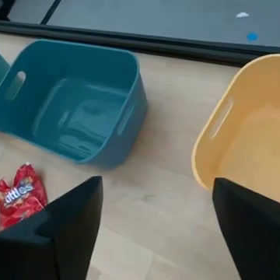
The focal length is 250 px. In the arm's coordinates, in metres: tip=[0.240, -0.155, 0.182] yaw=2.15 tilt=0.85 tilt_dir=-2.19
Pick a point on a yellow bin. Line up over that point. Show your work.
Yellow bin: at (228, 116)
Spot straight below the gripper: (213, 224)
Offset right in the picture ≈ 0.032 m
Offset up in the picture ≈ 0.098 m
Picture right, in the arm's axes = (cos(yaw), sin(yaw)) = (cos(2.15), sin(2.15)) = (-0.547, 0.837)
Picture up, in the arm's axes = (-sin(yaw), cos(yaw)) = (-0.837, -0.547)
Move = offset right × picture right + offset up × picture up = 0.032 × (-0.547, 0.837) + 0.098 × (-0.837, -0.547) = (-0.100, -0.027) m
Target = tip + move = (0.240, -0.155) + (-0.100, -0.027) = (0.140, -0.182) m
Distance to move = √((-0.100)² + (-0.027)²) = 0.104 m
Already lined up (within 0.02 m)? 0.104 ≥ 0.02, so no
